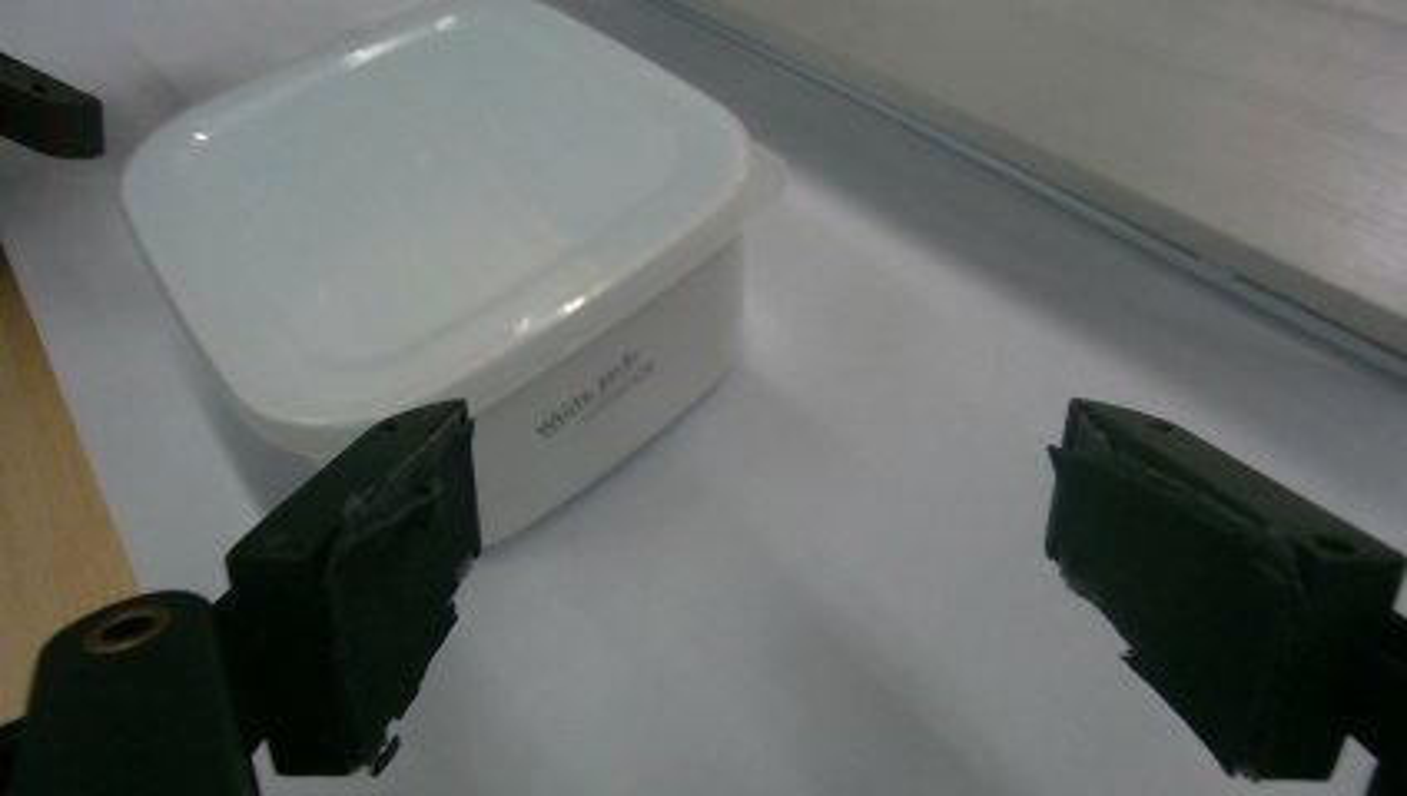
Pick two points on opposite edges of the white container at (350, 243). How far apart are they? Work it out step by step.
True size: about 10.8 cm
Edge pixels: (235, 399), (696, 92)
Size in pixels = sqrt((696 - 235)^2 + (399 - 92)^2) = 554 px
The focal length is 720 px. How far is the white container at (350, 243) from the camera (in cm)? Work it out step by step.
Distance from the camera = focal length * true size / size in pixels = 720 * 10.8 / 554 = 14.0 cm
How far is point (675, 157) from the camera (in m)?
0.15
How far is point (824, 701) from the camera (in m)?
0.15
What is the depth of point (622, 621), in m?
0.16
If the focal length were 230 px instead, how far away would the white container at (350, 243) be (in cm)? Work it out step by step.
Distance from the camera = focal length * true size / size in pixels = 230 * 10.8 / 554 = 4.5 cm
